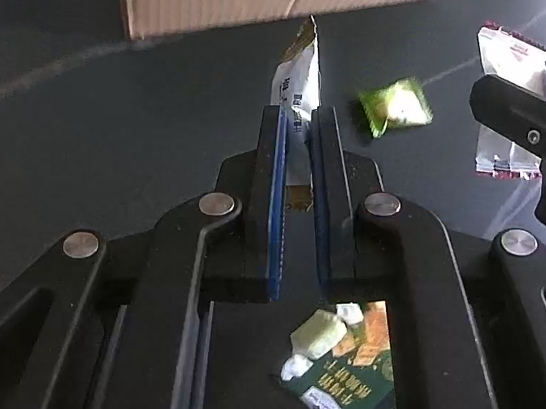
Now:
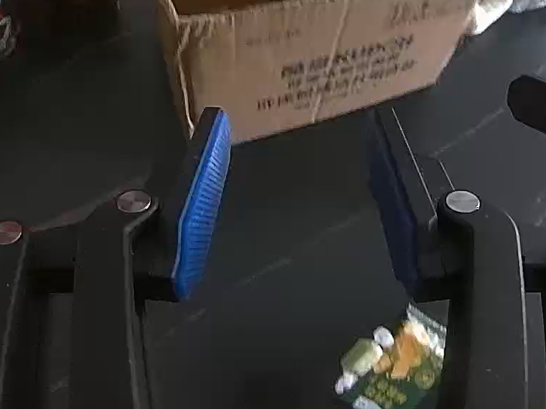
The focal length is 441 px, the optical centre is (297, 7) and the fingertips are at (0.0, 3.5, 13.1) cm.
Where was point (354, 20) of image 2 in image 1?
out of view
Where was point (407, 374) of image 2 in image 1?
[373, 362]
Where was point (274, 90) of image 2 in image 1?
out of view
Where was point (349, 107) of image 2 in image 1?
[332, 6]
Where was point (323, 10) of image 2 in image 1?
out of view
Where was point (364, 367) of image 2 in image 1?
[321, 348]
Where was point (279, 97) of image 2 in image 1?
out of view
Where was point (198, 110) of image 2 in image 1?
out of view
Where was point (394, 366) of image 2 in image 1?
[358, 349]
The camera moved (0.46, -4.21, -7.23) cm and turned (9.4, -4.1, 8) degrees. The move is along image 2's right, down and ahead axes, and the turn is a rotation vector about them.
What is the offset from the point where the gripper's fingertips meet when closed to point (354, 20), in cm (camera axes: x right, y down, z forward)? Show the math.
Same point in image 1: out of view, so can't triangulate
Depth ≈ 27.3 cm
Right of the camera = (x − centre x) × depth ÷ focal length = (354 − 297) × 27.3 ÷ 441 = 3.5 cm
Down from the camera = (y − centre y) × depth ÷ focal length = (20 − 7) × 27.3 ÷ 441 = 0.8 cm
Offset = (right, down, depth) − fingertips = (3.5, 0.8, 27.3) − (0.0, 3.5, 13.1) = (3.5, -2.7, 14.2) cm
Between the fingers? no
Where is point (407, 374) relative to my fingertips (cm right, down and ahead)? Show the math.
Same point in image 1: (373, 362)
Lens distortion: too large to triangulate
Depth ≈ 20.1 cm
Right of the camera ≈ 7.0 cm
Down from the camera ≈ 23.3 cm
Offset = (right, down, depth) − fingertips = (7.0, 23.3, 20.1) − (0.0, 3.5, 13.1) = (7.0, 19.8, 7.0) cm
Between the fingers? no
